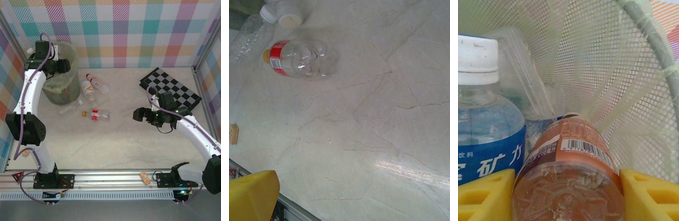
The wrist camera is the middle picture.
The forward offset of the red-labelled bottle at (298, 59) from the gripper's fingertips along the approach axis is 20 cm.
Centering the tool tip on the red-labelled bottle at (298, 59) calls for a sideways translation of 10 cm to the left.
